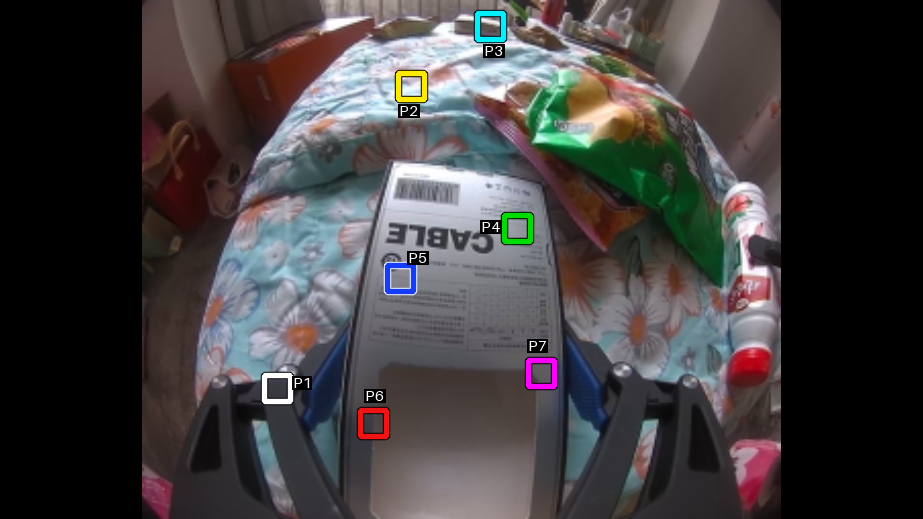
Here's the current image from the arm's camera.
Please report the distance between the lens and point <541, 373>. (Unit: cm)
8.6 centimetres
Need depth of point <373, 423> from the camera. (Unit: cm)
7.0 centimetres
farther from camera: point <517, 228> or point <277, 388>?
Point <517, 228>
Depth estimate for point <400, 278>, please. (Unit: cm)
9.5 centimetres
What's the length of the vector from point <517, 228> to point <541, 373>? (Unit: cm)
6.0 centimetres
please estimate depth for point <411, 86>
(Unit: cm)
19.3 centimetres
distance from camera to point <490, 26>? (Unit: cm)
27.4 centimetres
